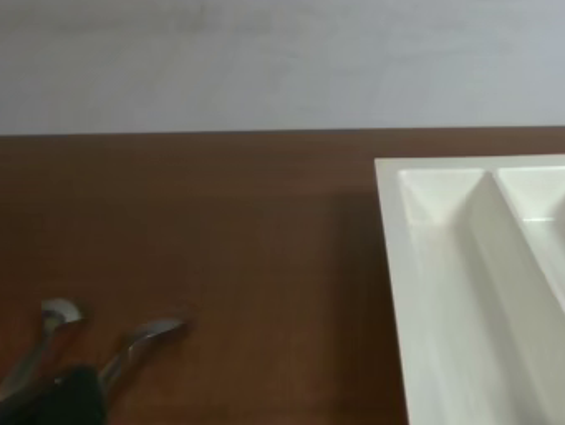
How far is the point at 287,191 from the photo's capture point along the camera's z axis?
50.1 cm

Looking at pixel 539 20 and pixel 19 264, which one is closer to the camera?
pixel 19 264

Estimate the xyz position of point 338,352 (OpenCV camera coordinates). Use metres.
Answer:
(0.035, 0.085, 0.329)

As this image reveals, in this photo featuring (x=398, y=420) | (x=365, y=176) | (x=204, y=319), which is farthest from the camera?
(x=365, y=176)

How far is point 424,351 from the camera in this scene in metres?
0.260

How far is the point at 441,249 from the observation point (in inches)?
16.06

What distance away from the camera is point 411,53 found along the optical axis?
0.564 meters

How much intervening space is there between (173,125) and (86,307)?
29.4 cm

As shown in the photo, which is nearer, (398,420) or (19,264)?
(398,420)

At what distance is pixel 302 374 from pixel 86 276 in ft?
0.623

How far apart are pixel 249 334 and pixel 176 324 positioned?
48 millimetres

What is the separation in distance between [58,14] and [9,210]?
21.7 centimetres

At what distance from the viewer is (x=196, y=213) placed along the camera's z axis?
1.583 feet

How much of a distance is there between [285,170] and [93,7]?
0.867 ft

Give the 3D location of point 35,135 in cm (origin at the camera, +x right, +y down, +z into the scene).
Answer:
(-27.9, -8.9, 66.0)

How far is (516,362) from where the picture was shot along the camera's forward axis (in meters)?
0.307

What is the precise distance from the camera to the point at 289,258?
0.415 meters

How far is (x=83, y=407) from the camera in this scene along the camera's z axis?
9.6 centimetres

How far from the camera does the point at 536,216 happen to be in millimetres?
423

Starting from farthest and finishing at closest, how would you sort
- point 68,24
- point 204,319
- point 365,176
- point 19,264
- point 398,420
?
point 68,24
point 365,176
point 19,264
point 204,319
point 398,420

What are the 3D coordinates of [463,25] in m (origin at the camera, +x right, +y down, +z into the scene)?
(0.191, -0.198, 0.544)

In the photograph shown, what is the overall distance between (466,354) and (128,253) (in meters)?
0.265

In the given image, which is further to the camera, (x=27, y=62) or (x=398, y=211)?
(x=27, y=62)
